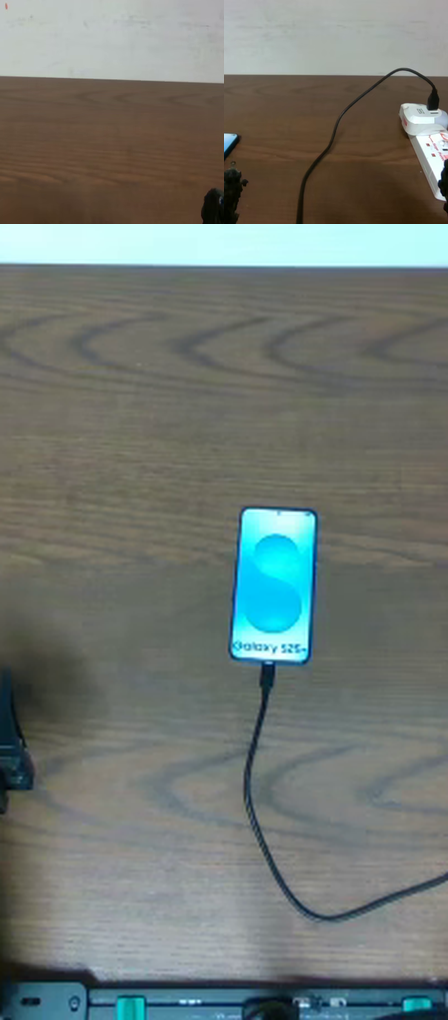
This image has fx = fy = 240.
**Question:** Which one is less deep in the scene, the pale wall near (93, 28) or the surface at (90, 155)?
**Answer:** The surface at (90, 155)

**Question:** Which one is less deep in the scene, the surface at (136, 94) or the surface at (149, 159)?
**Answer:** The surface at (149, 159)

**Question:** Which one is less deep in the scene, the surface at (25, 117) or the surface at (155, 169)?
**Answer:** The surface at (155, 169)

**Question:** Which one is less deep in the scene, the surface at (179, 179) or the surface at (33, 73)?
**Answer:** The surface at (179, 179)

